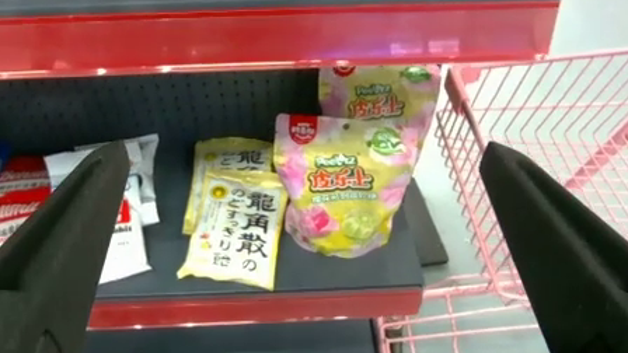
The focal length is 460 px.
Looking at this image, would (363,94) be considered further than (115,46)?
Yes

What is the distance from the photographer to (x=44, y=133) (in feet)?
2.420

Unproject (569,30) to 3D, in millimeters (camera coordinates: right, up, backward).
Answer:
(1120, 649, -2121)

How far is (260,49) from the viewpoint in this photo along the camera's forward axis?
304mm

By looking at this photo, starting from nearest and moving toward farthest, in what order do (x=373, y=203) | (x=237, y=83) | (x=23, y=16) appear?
(x=23, y=16) < (x=373, y=203) < (x=237, y=83)

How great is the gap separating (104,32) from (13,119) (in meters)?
0.567

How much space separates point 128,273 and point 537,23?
0.548 metres

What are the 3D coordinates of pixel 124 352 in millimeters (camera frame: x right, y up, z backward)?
(-395, -366, -909)

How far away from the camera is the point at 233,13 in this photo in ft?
0.964

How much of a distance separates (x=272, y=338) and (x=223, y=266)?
40.5cm

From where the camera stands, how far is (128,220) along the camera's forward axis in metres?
0.634

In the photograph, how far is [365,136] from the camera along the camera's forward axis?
55.9 centimetres

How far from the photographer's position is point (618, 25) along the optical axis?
2157 millimetres

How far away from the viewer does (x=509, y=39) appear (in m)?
0.330

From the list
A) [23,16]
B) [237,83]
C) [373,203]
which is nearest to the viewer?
[23,16]

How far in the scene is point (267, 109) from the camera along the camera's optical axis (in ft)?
2.491

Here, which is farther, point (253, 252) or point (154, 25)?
point (253, 252)

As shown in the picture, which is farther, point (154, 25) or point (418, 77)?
point (418, 77)

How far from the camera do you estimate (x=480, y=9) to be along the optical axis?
318mm

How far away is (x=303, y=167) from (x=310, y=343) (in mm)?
528

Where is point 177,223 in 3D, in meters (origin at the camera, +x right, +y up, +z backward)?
(-0.209, -0.072, -0.676)

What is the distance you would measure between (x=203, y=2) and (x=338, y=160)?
0.308 metres

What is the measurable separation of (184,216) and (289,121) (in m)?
0.244
